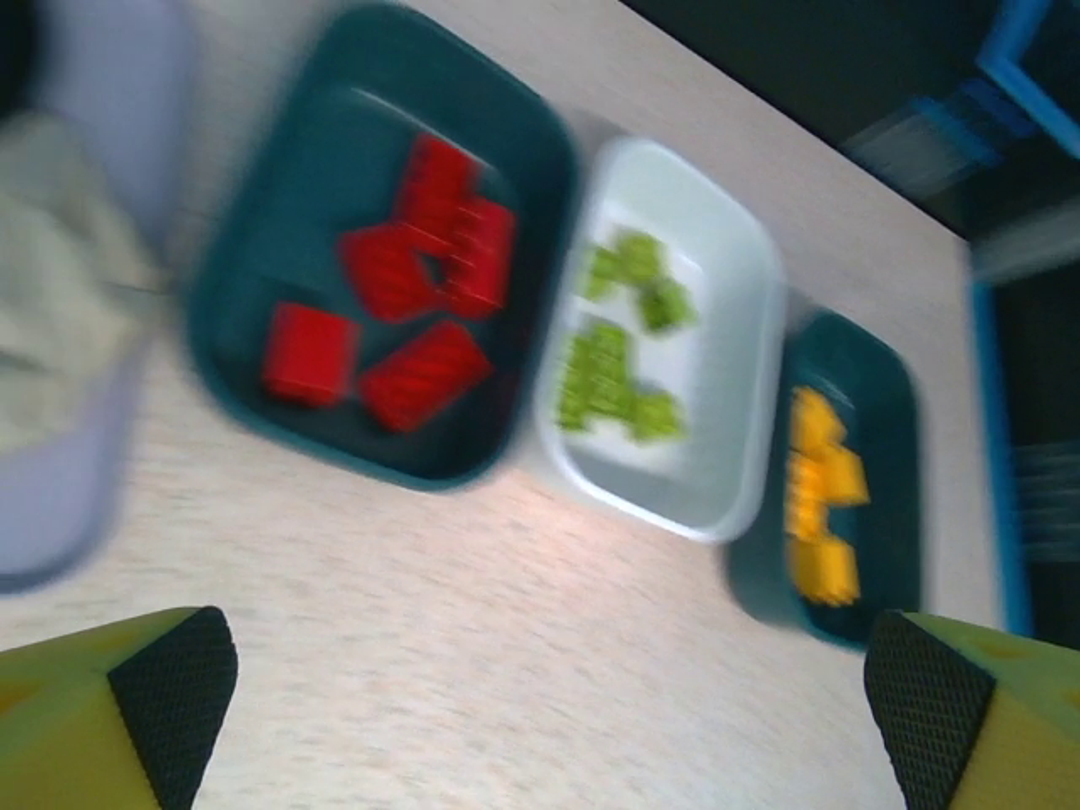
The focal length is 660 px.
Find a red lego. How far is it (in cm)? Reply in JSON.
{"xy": [313, 345], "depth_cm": 31.4}
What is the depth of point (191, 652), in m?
0.083
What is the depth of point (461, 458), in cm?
34.7
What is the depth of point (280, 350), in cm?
30.6
